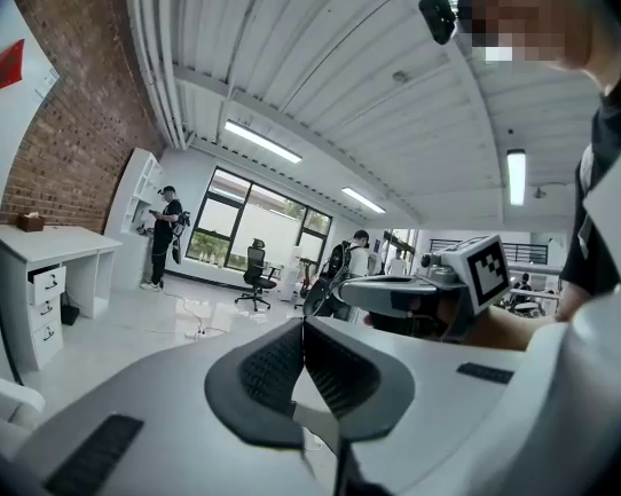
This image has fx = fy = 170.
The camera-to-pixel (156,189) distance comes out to 2.2 m.
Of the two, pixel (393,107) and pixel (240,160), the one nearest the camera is pixel (393,107).
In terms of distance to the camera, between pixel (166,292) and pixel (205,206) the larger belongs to pixel (205,206).
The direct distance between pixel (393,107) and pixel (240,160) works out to 3.0 m.
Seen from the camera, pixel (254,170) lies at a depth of 3.4 m.
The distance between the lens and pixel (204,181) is 3.0 m.
